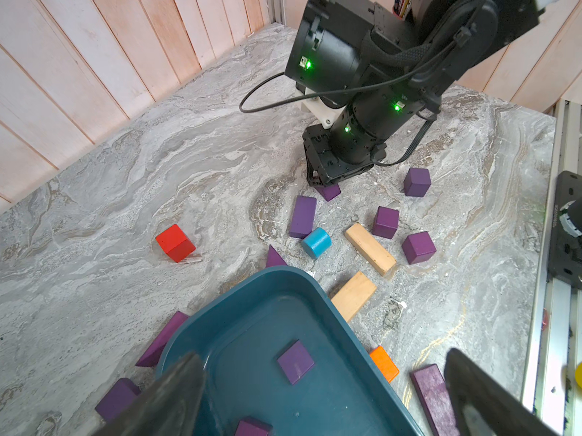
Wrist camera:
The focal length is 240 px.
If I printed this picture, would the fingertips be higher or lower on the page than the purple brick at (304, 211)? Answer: Lower.
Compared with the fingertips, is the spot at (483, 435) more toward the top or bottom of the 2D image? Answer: Bottom.
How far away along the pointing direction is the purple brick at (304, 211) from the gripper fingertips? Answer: About 10.2 in.
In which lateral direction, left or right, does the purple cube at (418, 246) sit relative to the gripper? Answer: Right.
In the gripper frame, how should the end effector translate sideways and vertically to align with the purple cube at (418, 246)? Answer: Right by 4.8 in / down by 3.1 in.
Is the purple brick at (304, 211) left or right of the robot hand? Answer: Left.
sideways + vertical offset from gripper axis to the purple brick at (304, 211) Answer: Left by 1.1 in / down by 2.3 in.
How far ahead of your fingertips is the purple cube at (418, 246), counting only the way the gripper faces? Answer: About 8.1 in.
